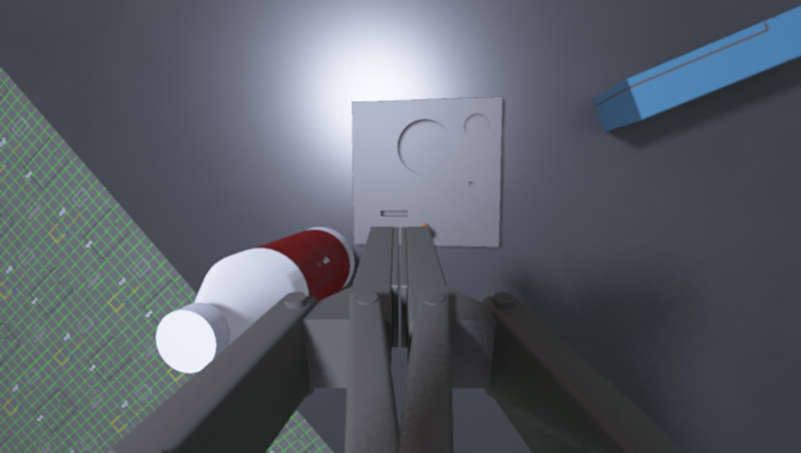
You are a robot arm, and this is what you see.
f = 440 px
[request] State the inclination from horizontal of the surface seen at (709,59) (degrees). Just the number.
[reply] 0
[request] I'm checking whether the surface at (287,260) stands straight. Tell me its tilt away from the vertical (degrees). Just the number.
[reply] 0
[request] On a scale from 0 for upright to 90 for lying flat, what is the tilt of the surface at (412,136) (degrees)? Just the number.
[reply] 90
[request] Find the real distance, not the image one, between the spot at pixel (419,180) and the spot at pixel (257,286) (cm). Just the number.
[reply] 17.2
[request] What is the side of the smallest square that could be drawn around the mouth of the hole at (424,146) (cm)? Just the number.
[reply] 4.5
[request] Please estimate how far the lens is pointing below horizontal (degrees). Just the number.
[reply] 79
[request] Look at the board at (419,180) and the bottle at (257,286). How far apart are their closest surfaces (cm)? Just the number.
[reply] 0.6
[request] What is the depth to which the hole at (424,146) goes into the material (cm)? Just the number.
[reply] 0.6
